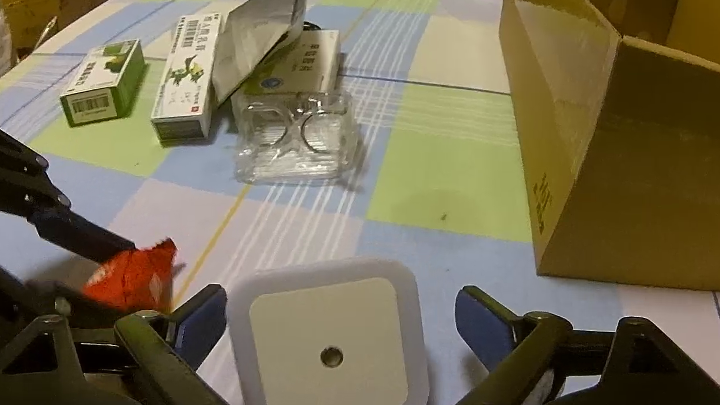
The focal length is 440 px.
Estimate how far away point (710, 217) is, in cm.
15.9
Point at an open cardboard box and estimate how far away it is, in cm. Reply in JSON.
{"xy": [637, 161], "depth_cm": 15.4}
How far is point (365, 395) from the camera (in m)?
0.111
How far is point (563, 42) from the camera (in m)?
0.197
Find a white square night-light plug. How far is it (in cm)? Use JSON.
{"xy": [330, 338], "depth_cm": 11.5}
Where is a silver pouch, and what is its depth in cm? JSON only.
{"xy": [260, 32], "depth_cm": 28.3}
